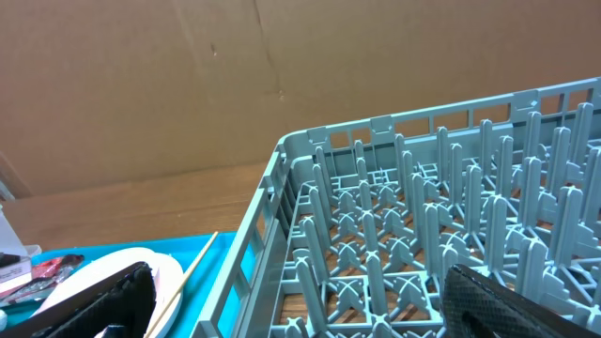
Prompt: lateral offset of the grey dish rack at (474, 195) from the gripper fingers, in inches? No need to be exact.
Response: right: 7

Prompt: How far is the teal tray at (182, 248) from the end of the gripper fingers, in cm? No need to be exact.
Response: 38

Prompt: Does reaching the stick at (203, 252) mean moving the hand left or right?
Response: left

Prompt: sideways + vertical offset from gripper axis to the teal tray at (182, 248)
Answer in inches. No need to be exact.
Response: left: 7, then down: 8

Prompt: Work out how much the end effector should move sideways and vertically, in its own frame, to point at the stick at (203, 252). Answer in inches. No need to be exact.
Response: left: 5, then down: 7

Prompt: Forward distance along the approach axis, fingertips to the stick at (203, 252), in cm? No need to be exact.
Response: 22

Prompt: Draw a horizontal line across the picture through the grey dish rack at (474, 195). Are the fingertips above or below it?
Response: Below.

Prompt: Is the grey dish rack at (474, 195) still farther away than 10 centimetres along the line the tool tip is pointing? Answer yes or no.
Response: Yes.

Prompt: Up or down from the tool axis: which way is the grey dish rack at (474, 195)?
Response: down

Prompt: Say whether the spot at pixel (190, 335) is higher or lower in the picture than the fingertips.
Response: Lower.

